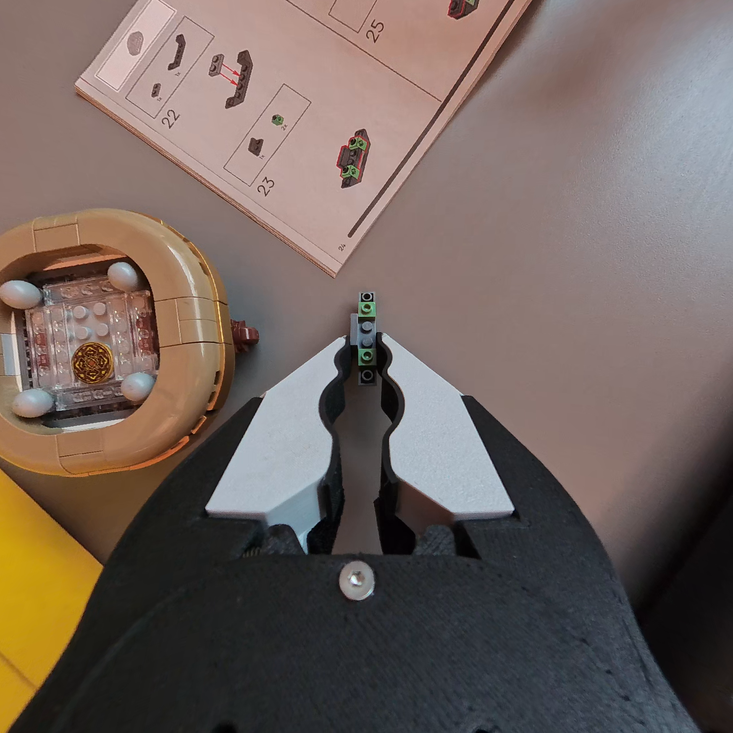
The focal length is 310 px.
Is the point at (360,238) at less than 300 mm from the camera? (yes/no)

yes

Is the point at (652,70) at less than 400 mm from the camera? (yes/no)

yes

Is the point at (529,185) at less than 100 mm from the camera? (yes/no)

no

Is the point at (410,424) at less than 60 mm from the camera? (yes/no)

no

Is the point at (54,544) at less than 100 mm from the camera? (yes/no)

no

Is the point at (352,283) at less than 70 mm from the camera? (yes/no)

no

